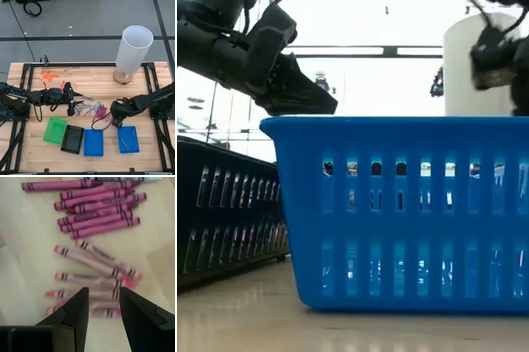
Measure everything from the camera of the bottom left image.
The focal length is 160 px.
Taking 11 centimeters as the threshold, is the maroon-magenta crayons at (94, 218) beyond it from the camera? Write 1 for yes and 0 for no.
1
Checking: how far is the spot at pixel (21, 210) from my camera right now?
It's 19 centimeters away.
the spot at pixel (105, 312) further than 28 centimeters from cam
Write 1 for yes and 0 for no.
0
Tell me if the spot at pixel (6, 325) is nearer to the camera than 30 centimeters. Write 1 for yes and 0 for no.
1
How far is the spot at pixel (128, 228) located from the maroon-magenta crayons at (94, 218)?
My estimate is 4 centimeters.
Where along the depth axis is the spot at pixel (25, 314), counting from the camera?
The spot at pixel (25, 314) sits about 18 centimeters away.
